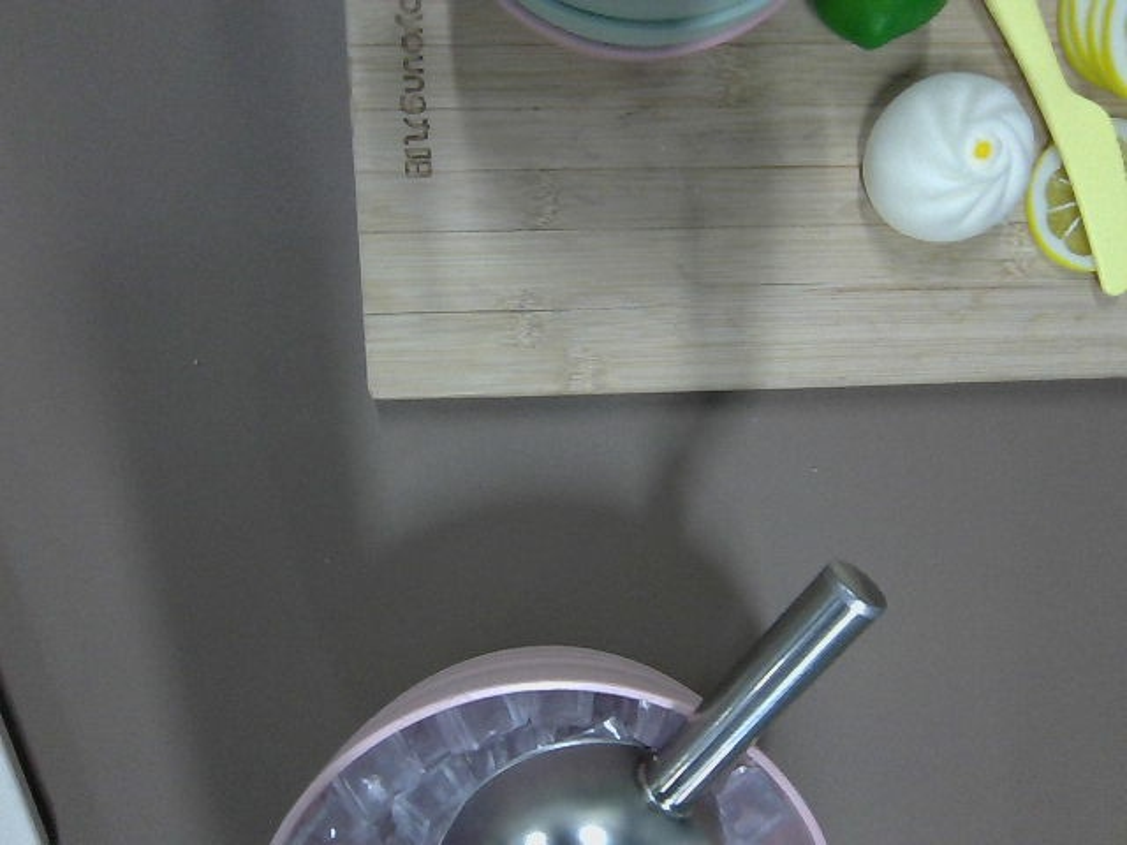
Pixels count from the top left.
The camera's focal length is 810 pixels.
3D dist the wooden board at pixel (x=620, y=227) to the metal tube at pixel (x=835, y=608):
16 cm
